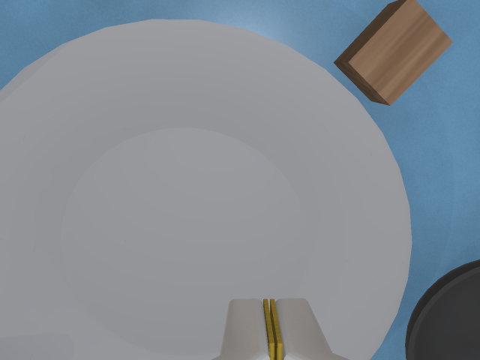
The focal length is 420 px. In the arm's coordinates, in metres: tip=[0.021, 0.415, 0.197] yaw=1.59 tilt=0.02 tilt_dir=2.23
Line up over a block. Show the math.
Block: at (393, 51)
Where the gripper would land: (247, 201)
Offset right in the image ≈ 0.060 m
Offset up in the image ≈ 0.073 m
Image right, in the arm's axes = (cos(yaw), sin(yaw)) = (cos(1.59), sin(1.59)) = (-0.019, 1.000)
Image up, in the arm's axes = (-sin(yaw), cos(yaw)) = (-1.000, -0.019)
Move = offset right × image right + offset up × image up = 0.060 × (-0.019, 1.000) + 0.073 × (-1.000, -0.019) = (-0.074, 0.059) m
New position = tip + move = (0.021, 0.415) + (-0.074, 0.059) = (-0.053, 0.474) m
Distance to move = √((-0.074)² + 0.059²) = 0.095 m
Lined up already (within 0.02 m)? 0.095 ≥ 0.02, so no
